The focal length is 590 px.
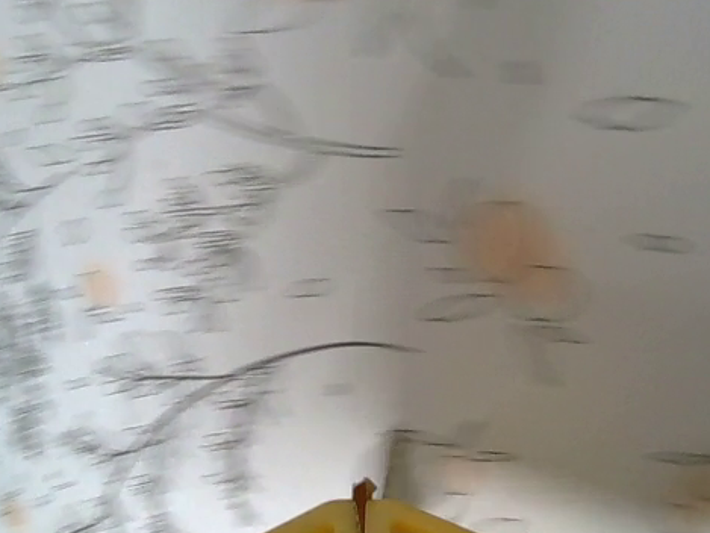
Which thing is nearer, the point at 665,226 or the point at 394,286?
the point at 665,226

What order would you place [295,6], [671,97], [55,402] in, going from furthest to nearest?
1. [55,402]
2. [295,6]
3. [671,97]

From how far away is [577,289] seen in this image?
0.281 feet

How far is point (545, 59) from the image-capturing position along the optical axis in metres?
0.081

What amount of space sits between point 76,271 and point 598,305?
11.2 cm

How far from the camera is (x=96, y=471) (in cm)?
15.2

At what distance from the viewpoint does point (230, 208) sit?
11.1cm

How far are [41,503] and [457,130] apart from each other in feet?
0.532

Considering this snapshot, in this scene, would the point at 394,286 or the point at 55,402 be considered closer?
the point at 394,286

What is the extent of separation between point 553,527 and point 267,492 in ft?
0.196

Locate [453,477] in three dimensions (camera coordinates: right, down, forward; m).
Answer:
(0.017, 0.037, 0.102)

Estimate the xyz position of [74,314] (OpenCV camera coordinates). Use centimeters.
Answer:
(-6.7, 1.1, 14.0)

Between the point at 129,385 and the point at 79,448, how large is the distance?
3.3 centimetres

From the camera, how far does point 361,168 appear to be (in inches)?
3.82

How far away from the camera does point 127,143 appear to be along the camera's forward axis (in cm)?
11.9

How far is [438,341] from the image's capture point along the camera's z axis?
9.8cm

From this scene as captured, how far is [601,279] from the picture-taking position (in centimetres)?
8.4

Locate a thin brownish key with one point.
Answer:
(361,488)
